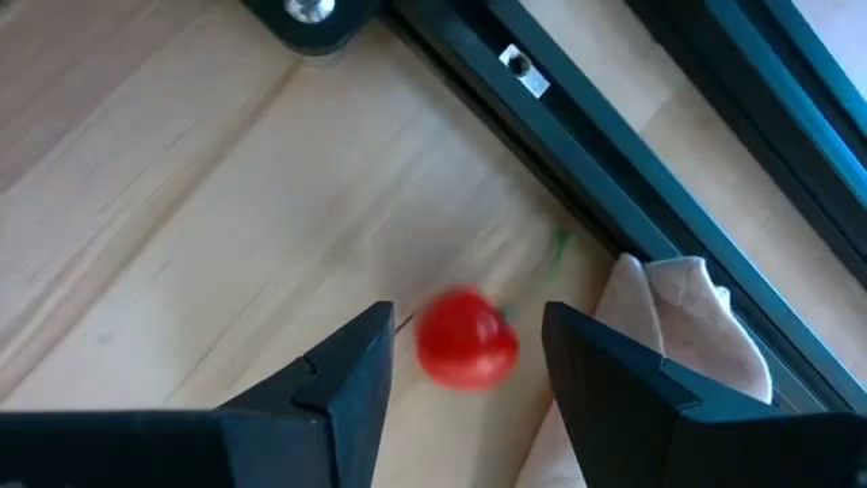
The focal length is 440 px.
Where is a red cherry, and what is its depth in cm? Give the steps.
Location: (468, 346)
Edges: (430, 302), (495, 383)
Span in pixels = √((495 − 430)² + (383 − 302)²) = 104 px
True span ≈ 2.8 cm
Distance from the camera = focal length × true span ÷ span in pixels = 440 × 2.8 ÷ 104 = 11.8 cm
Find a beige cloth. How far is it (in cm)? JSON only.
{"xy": [664, 304], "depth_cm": 10.9}
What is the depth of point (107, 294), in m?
0.11
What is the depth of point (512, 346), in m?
0.12
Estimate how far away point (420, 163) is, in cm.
12.0
